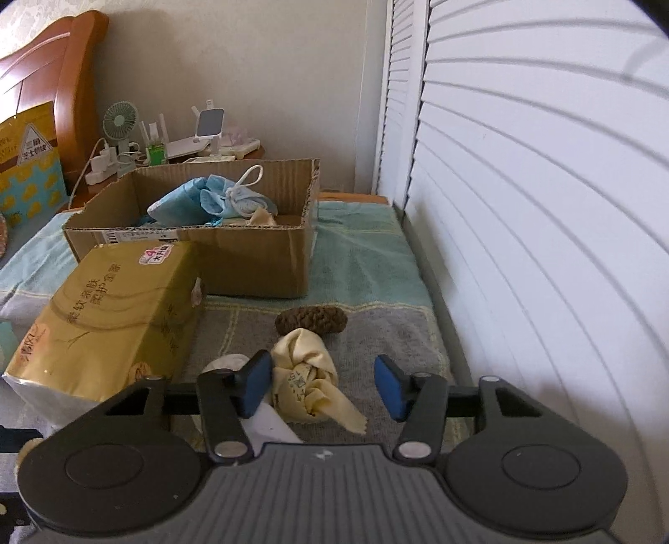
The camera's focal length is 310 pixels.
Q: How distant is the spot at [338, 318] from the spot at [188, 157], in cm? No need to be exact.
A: 77
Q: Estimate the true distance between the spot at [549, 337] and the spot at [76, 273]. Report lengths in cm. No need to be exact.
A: 28
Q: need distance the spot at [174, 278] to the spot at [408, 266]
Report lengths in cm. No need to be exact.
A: 19
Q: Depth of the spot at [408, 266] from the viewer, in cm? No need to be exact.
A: 27
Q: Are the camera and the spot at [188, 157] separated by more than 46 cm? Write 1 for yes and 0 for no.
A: 1
